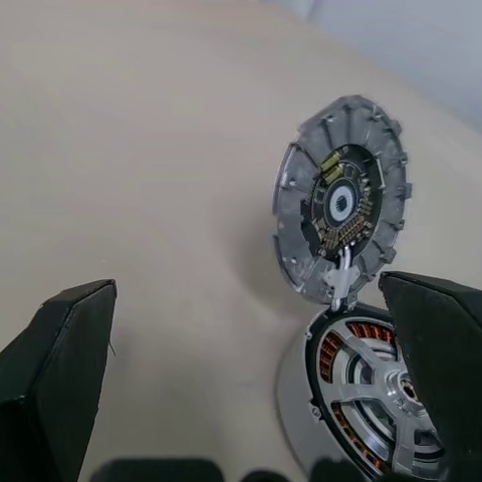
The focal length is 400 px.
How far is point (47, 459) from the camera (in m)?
0.063
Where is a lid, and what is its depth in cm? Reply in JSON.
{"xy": [342, 190], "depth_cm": 16.7}
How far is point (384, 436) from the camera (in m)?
0.134
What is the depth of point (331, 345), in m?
0.156
